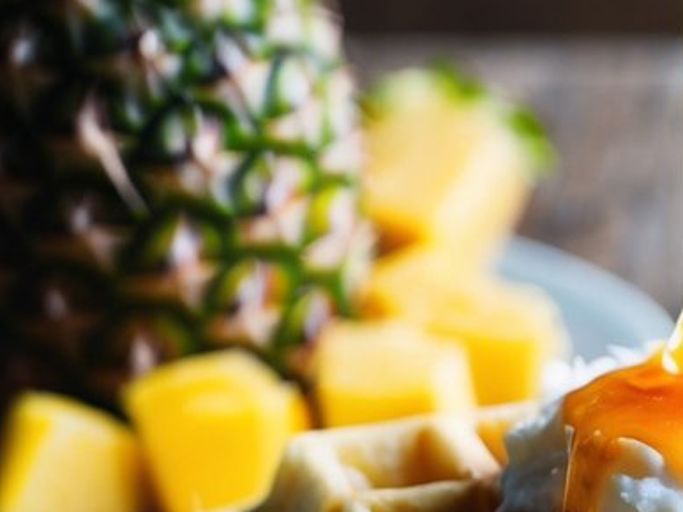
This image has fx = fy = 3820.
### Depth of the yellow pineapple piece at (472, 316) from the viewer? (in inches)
31 inches

